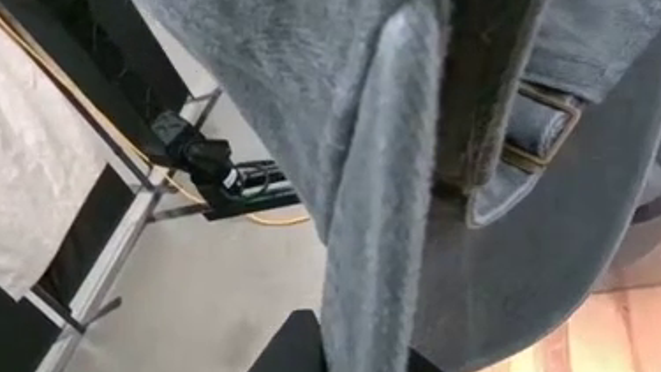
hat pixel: column 383, row 270
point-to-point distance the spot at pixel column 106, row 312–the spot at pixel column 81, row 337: 0.14 metres
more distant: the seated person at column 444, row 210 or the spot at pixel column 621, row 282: No seated person in this image
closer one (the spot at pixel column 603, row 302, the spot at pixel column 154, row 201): The spot at pixel column 603, row 302
